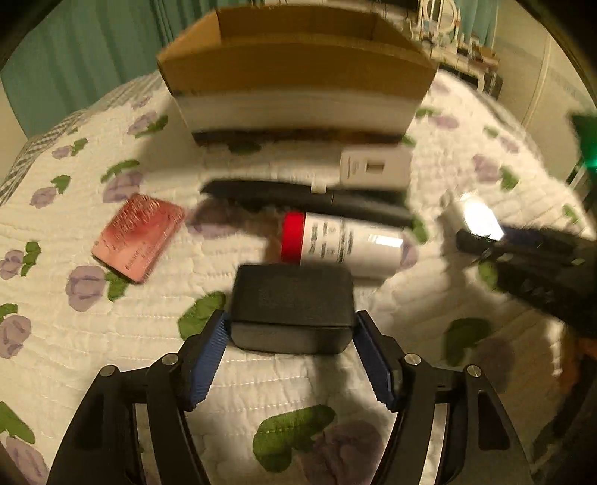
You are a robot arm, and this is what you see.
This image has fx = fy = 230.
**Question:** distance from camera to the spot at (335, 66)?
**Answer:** 11.9 cm.

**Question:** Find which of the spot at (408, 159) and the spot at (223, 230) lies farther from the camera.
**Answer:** The spot at (223, 230).

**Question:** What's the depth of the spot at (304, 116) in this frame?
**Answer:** 16.9 cm.

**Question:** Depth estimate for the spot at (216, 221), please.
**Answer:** 16.7 cm.

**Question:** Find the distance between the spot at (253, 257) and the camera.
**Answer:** 15.4 cm.

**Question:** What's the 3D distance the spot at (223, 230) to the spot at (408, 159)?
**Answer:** 13.8 cm.

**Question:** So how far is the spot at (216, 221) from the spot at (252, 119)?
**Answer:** 9.2 cm.

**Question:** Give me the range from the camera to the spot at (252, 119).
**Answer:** 16.8 cm.

